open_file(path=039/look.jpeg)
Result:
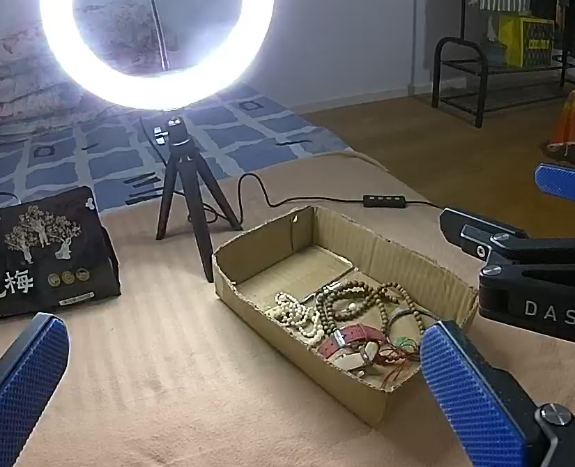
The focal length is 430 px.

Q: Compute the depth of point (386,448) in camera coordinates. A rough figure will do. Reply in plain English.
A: The estimated depth of point (386,448) from the camera is 0.34 m.
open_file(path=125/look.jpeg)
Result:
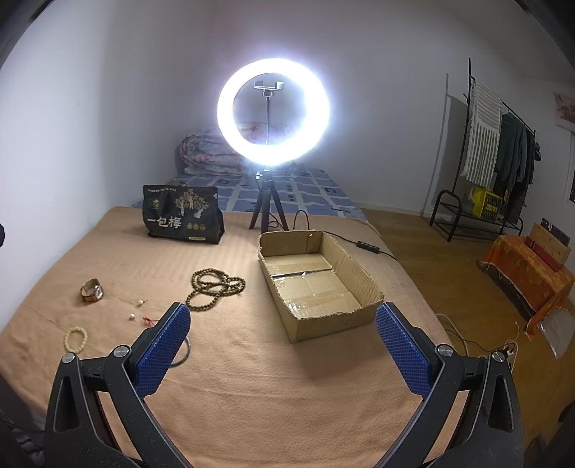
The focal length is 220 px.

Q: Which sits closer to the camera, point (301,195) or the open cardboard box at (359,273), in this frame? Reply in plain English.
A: Of point (301,195) and the open cardboard box at (359,273), the camera is closer to the open cardboard box at (359,273).
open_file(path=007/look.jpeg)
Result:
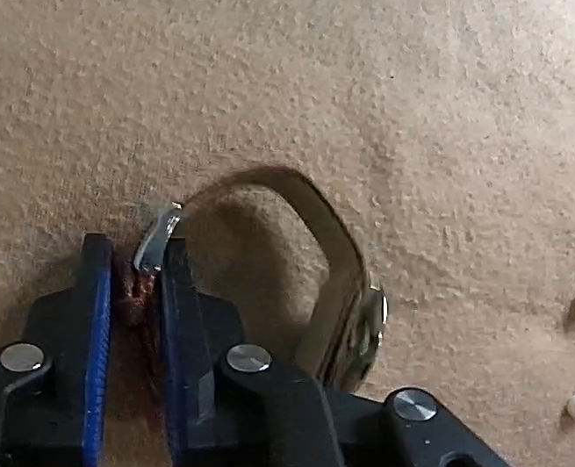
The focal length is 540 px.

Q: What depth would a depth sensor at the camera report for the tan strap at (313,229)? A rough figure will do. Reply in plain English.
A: The tan strap at (313,229) is at a depth of 0.13 m.
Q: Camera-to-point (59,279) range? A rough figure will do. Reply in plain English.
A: The camera sees point (59,279) at a depth of 0.11 m.
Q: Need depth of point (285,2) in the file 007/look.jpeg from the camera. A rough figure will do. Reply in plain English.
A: From where the picture was taken, point (285,2) in the file 007/look.jpeg is about 0.16 m away.
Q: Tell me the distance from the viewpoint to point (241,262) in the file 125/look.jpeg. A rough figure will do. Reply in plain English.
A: The range from the camera to point (241,262) in the file 125/look.jpeg is 0.51 m.
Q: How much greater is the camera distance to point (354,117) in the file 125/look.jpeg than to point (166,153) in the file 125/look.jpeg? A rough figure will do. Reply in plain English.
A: Behind point (166,153) in the file 125/look.jpeg, at a greater camera distance, sits point (354,117) in the file 125/look.jpeg, by 0.47 m.
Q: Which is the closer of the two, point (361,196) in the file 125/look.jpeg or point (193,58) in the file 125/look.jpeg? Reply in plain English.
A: Between point (361,196) in the file 125/look.jpeg and point (193,58) in the file 125/look.jpeg, the one that comes first in depth is point (193,58) in the file 125/look.jpeg.
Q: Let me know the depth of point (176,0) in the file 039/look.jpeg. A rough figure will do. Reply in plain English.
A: Point (176,0) in the file 039/look.jpeg lies at roughly 1.49 m from the camera.
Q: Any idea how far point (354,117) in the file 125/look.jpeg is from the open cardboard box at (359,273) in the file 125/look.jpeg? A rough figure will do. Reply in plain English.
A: In the real scene, point (354,117) in the file 125/look.jpeg and the open cardboard box at (359,273) in the file 125/look.jpeg are separated by 1.61 m, point to point.
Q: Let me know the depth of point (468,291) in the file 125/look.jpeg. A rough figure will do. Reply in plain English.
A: The z-distance from the camera to point (468,291) in the file 125/look.jpeg is 0.94 m.
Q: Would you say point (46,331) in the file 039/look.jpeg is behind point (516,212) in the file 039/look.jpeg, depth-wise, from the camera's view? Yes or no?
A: No.
